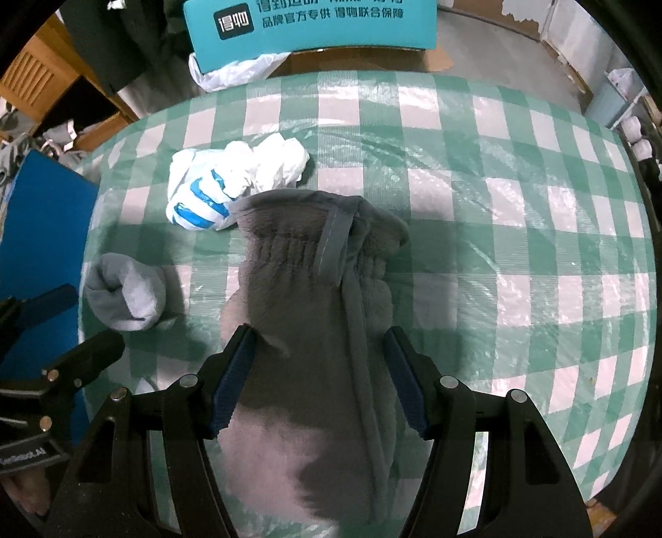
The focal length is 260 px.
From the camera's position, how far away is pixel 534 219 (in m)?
0.13

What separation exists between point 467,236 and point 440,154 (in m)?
0.06

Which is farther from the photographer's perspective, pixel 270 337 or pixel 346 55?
pixel 346 55

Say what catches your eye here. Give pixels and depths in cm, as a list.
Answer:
- counter (517, 174): 13.7 cm
- long grey fleece mitten (314, 331): 10.8 cm

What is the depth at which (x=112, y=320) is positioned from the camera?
0.401ft

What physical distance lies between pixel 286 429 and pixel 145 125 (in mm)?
289

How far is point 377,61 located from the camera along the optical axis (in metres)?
0.28

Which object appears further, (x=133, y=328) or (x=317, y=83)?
(x=317, y=83)

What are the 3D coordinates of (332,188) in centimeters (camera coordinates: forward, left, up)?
(16.1, -0.8, 5.1)

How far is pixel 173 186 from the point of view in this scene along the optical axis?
13.3 cm

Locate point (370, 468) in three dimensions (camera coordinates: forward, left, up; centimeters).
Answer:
(9.7, -2.5, -10.1)

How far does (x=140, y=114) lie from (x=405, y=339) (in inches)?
30.44

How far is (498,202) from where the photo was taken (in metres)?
0.14

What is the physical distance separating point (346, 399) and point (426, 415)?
0.158ft

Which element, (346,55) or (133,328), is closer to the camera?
(133,328)

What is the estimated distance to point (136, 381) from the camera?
152 millimetres

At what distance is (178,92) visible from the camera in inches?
19.74

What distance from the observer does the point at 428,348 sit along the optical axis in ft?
0.46
